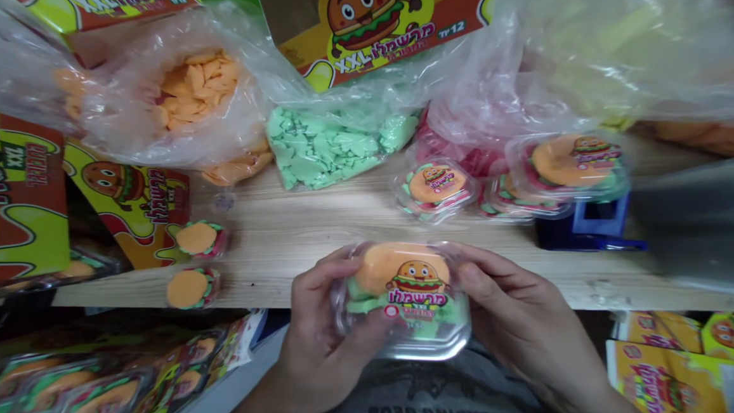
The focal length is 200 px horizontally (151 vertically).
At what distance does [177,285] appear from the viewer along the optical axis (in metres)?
0.273

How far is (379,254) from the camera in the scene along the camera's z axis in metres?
0.127

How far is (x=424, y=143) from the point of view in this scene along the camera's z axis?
29.8 centimetres

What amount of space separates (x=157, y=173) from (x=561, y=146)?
0.523 metres

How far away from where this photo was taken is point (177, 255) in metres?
0.302

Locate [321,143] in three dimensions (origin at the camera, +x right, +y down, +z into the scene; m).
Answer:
(-0.068, -0.124, 0.292)

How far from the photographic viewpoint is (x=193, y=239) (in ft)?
0.932

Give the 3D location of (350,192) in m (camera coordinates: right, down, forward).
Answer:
(-0.027, -0.032, 0.326)

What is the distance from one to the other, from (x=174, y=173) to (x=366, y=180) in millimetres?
351

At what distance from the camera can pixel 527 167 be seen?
0.187 m

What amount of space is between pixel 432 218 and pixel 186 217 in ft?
1.349

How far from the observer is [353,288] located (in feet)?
0.422

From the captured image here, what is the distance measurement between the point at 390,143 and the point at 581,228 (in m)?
0.271

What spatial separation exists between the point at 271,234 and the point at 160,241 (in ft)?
0.515

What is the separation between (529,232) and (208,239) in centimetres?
45.8

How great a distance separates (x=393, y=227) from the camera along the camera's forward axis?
30.5 centimetres

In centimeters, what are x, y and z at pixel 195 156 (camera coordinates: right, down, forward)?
(-22.4, -8.7, 24.8)

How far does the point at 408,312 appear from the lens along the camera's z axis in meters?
0.101
